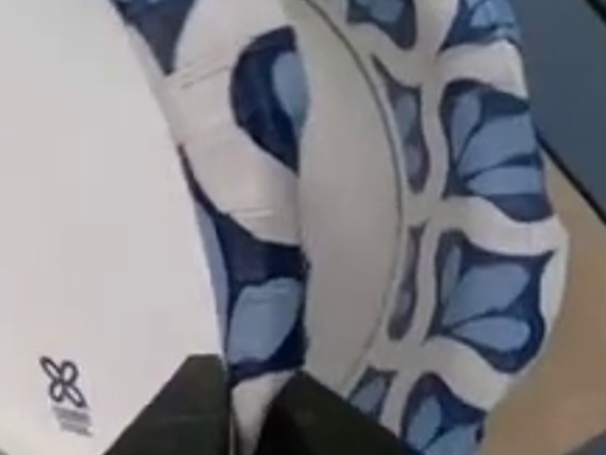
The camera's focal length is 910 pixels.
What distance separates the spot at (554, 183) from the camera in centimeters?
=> 23.5
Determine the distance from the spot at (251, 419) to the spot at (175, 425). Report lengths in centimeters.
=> 1.0
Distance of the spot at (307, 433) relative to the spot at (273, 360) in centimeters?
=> 1.0
